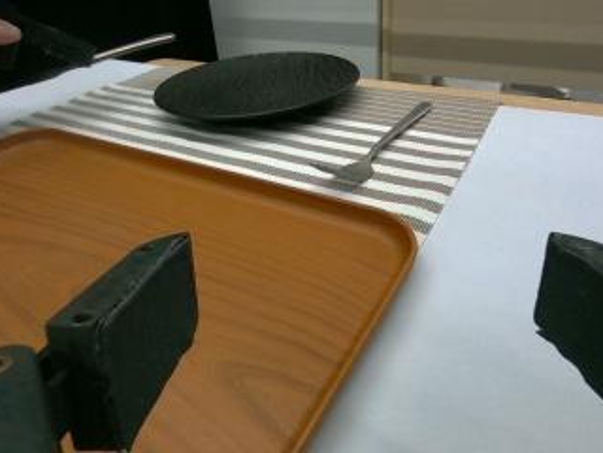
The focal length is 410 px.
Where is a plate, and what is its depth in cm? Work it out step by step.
Position in the image: (260, 85)
Edge pixels: (155, 100), (358, 71)
Span in the image = sqrt((358 - 155)**2 + (100 - 71)**2) = 205 px
Real span ~ 20.3 cm
Depth = focal length * real span / span in the image = 410 * 20.3 / 205 = 40.6 cm
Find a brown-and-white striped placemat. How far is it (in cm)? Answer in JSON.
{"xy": [266, 151], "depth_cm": 33.2}
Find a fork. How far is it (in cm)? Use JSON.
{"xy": [355, 172], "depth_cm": 29.3}
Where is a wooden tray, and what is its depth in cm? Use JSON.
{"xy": [51, 199], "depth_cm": 28.7}
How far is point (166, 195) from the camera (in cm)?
28.2
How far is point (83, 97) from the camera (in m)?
0.486
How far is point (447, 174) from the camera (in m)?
0.286
